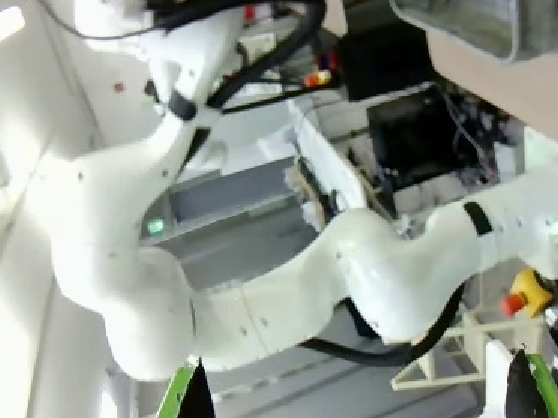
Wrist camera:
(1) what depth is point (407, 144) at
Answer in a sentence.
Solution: The camera is 280 cm from point (407, 144).
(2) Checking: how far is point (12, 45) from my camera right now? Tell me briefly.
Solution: Roughly 395 cm from the viewpoint.
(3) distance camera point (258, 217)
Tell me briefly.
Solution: 539 cm or so.
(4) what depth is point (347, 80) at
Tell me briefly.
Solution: About 175 cm.
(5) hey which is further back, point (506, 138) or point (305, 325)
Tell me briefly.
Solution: Point (506, 138).
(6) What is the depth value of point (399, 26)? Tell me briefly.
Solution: Looks like 173 cm.
